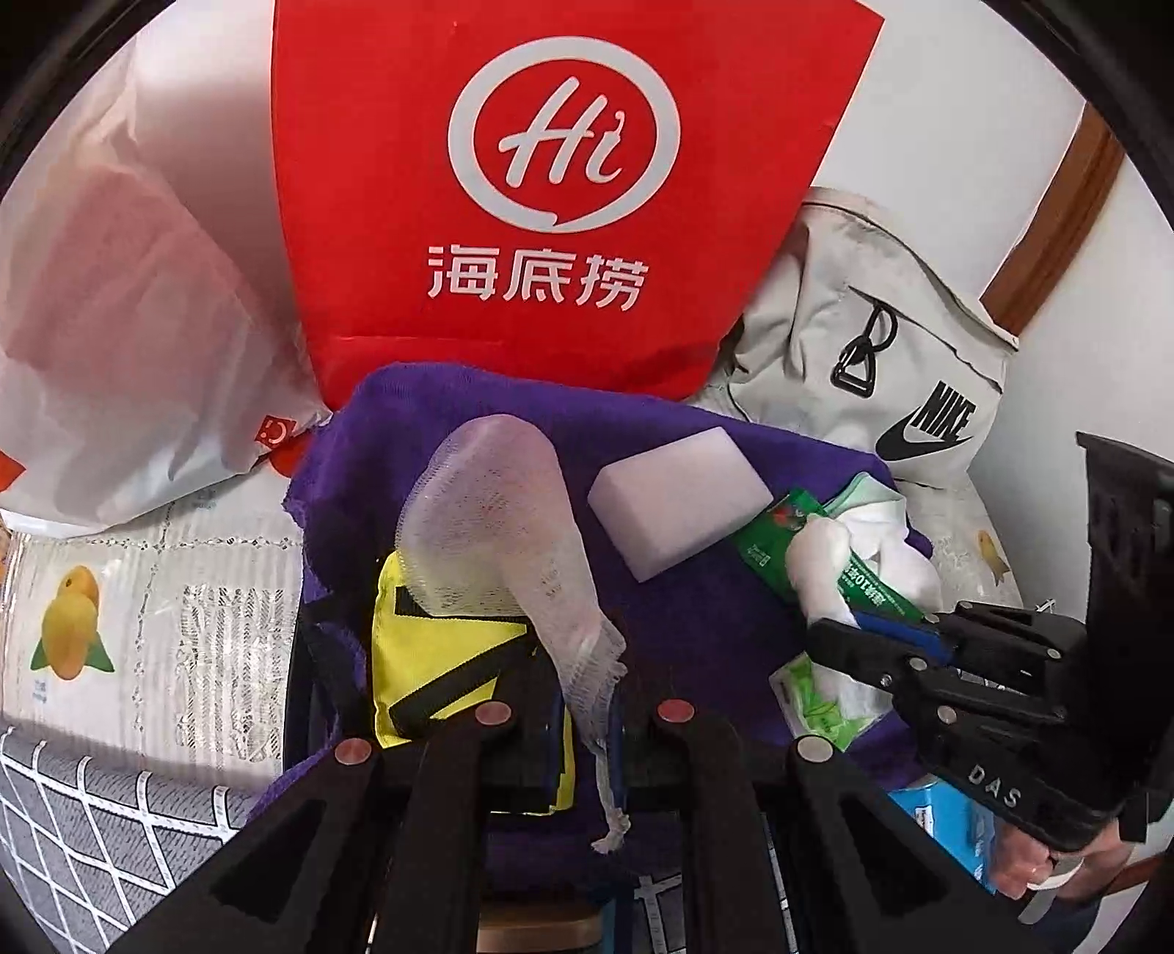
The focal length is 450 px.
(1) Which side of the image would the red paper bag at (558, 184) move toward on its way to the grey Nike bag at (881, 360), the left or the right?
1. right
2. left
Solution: 1. right
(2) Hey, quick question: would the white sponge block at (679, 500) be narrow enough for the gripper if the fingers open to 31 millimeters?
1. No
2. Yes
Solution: 1. No
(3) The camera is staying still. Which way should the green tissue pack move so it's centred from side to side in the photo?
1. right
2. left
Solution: 2. left
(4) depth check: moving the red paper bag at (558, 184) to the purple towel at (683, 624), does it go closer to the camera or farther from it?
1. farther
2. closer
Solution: 1. farther
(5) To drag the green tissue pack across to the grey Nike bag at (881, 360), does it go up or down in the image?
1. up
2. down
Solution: 1. up
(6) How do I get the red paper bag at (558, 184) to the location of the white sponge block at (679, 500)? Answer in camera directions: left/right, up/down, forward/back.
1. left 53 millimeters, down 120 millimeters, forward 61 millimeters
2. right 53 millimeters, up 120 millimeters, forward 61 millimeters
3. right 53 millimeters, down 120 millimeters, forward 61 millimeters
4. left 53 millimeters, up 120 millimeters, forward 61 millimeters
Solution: 3. right 53 millimeters, down 120 millimeters, forward 61 millimeters
